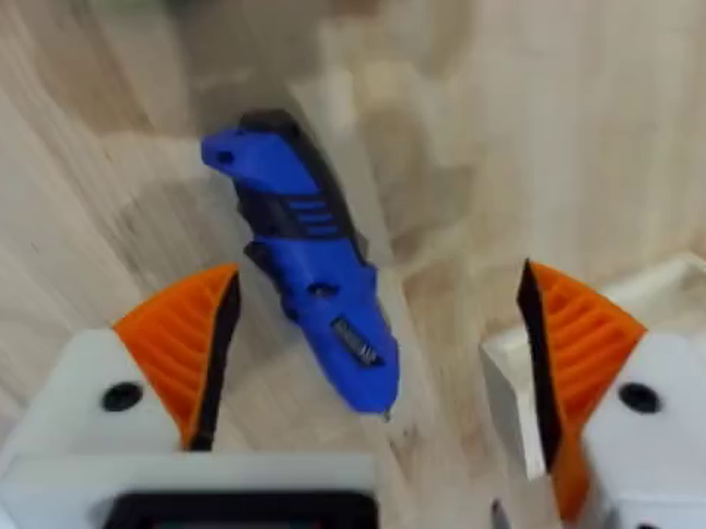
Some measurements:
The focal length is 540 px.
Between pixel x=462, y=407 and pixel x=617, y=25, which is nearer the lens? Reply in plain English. Should be pixel x=617, y=25.
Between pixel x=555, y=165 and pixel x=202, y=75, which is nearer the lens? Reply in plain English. Should be pixel x=202, y=75.
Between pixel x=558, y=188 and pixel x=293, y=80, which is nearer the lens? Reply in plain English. Should be pixel x=293, y=80.
